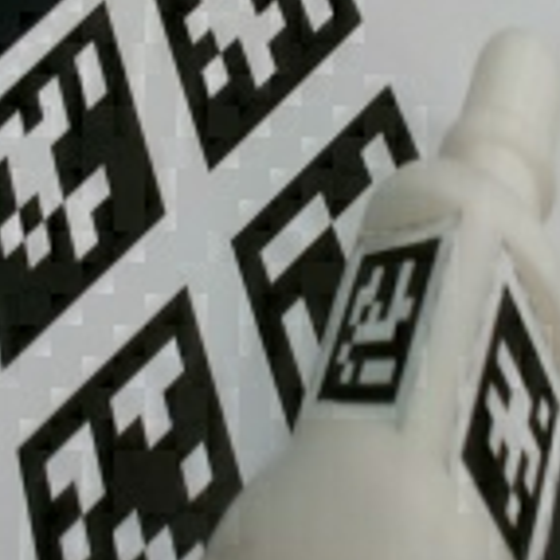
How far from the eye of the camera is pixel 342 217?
0.157 m

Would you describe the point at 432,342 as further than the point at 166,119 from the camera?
No

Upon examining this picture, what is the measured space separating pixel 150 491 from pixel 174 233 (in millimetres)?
39

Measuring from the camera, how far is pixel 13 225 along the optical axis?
17.7 cm

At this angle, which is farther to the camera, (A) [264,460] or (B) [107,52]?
(B) [107,52]

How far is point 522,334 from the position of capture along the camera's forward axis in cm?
10.4

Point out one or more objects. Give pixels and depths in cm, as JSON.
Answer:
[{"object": "bulb", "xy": [393, 554], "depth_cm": 8.4}, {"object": "marker board", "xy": [21, 358], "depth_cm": 16.6}]

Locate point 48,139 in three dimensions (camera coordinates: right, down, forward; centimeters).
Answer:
(-6.6, -2.3, 18.2)

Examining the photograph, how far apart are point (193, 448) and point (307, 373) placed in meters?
0.029

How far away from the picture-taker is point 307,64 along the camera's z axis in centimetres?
17.1

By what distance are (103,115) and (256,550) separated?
11.4 cm

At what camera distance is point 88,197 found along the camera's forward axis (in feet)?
0.571

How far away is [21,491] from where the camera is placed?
0.157 meters

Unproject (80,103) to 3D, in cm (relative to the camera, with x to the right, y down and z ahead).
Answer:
(-5.7, -2.9, 18.3)

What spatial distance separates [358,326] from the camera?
10.8 centimetres

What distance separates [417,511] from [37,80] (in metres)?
0.146

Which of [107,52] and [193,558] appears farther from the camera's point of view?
[107,52]

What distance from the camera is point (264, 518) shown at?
0.090 meters
